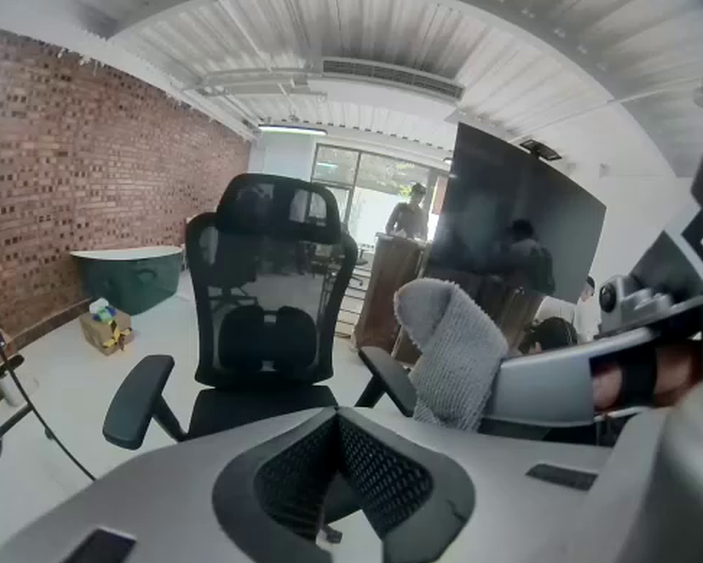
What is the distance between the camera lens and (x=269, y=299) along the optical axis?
58.4 cm

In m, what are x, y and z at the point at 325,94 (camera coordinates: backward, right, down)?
(-2.173, -0.281, -2.263)

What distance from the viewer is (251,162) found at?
3894 millimetres

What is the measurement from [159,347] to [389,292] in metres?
1.746

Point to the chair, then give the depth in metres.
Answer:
(266, 302), 0.582 metres

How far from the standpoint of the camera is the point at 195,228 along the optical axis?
48.9cm

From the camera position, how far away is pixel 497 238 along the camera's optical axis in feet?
2.986

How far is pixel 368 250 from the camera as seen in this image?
4431mm

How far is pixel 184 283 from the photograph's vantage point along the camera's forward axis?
2360 mm

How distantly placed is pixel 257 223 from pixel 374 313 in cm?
111.4

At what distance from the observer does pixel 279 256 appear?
22.31 inches

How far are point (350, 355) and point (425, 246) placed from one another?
3.442ft

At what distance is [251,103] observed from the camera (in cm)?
272.3

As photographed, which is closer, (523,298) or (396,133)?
(523,298)

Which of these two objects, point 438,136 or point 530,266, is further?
point 438,136

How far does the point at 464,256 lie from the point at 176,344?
199.1cm

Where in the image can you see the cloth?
(456, 352)

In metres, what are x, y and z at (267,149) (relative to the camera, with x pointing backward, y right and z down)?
(-3.848, -1.644, -2.683)

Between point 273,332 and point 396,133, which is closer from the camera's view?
point 273,332
